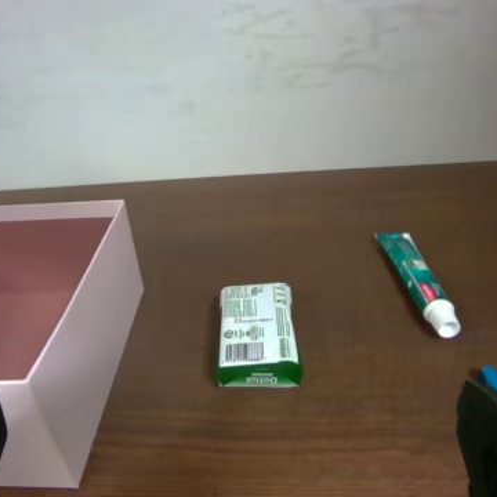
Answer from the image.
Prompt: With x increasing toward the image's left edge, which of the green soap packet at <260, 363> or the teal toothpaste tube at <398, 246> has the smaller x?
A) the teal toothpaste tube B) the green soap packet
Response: A

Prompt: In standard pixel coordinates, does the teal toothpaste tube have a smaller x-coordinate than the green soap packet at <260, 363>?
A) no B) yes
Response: A

